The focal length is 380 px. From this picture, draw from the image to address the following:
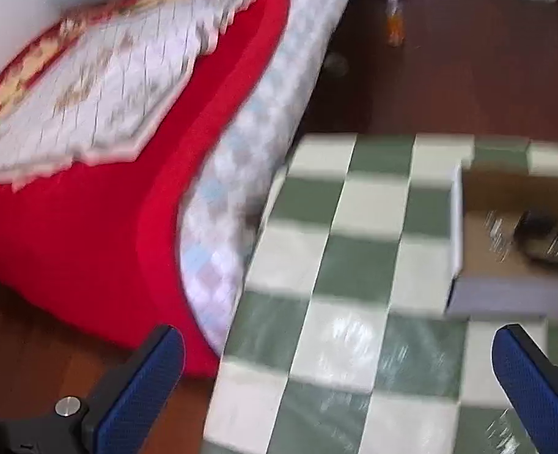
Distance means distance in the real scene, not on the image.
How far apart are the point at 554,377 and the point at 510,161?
15.81 inches

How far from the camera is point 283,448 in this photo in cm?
28.0

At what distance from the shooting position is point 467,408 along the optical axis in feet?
0.84

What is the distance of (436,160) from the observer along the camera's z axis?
1.380 feet

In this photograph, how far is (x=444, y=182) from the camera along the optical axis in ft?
1.30

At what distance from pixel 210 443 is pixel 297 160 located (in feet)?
1.14

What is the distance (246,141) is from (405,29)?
4.715 feet

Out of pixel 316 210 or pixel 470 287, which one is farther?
pixel 316 210

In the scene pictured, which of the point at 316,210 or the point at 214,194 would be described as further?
the point at 214,194

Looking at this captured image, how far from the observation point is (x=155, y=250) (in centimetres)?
41.2

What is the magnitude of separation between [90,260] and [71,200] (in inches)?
3.69

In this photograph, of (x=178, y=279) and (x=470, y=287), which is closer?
(x=470, y=287)

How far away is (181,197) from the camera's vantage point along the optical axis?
433 millimetres

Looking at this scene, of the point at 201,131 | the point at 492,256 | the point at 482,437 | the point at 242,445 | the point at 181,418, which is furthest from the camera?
the point at 181,418

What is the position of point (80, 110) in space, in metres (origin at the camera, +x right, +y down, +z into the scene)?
(-0.438, -0.243, 0.705)

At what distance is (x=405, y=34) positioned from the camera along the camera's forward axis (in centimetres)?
148.2

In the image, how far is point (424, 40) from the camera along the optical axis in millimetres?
1417

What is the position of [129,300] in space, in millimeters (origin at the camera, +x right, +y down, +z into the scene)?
(-208, 100, 482)

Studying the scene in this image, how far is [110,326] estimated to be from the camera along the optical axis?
60.3 centimetres

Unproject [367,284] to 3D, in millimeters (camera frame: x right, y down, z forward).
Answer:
(84, 56, 351)

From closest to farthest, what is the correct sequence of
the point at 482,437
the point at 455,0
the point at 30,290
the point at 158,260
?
1. the point at 482,437
2. the point at 158,260
3. the point at 30,290
4. the point at 455,0

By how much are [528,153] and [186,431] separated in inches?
32.89

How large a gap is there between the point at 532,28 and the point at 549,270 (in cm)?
175.2
